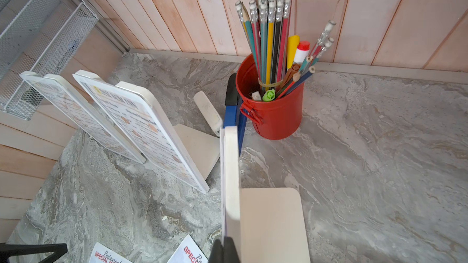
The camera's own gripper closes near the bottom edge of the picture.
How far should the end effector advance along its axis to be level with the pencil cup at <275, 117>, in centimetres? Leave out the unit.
19.1
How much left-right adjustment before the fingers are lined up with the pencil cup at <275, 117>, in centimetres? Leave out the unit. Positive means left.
-7.4
